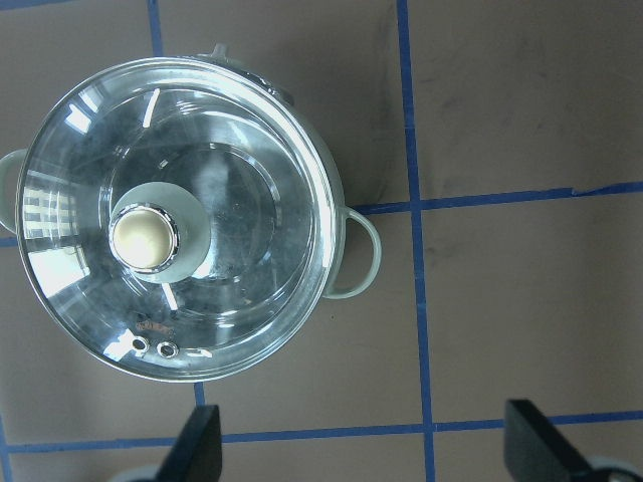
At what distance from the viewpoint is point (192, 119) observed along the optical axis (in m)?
0.368

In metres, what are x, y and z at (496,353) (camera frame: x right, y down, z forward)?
(0.175, 0.120, 0.481)

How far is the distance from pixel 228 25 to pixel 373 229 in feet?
0.851

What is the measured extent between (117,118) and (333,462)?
406mm

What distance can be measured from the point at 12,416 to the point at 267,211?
0.402 meters

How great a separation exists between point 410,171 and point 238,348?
237 mm

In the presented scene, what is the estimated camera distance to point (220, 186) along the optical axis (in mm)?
388

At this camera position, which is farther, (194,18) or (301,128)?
(194,18)

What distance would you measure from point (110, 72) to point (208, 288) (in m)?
0.179

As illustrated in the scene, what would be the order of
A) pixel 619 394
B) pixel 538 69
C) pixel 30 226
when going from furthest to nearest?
pixel 619 394 → pixel 538 69 → pixel 30 226

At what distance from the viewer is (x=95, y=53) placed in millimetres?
462

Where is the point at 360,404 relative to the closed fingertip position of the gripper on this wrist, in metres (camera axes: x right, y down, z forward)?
(0.024, 0.118, 0.337)

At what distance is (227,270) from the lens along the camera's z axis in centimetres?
39.2

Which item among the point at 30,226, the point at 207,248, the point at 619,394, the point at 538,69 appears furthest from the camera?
the point at 619,394

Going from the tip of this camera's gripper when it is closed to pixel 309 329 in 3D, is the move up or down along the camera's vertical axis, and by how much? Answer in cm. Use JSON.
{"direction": "down", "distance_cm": 3.7}

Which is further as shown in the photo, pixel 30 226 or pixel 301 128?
pixel 30 226

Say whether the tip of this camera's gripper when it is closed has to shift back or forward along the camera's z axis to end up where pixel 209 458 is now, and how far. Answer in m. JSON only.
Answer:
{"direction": "back", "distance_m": 0.028}

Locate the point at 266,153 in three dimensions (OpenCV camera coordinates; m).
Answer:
(-0.049, -0.068, 0.374)

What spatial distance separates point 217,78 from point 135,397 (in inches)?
14.37

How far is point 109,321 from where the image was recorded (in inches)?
14.31

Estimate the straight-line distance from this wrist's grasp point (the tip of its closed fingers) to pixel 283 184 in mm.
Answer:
247

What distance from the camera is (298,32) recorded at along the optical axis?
0.449 meters

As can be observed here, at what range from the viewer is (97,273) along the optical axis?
0.379 meters

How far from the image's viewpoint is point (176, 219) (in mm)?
293

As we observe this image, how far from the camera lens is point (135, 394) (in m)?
0.510

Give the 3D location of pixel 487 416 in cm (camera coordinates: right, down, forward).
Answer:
(16.9, 18.9, 49.0)

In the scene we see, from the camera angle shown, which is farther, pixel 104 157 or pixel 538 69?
pixel 538 69
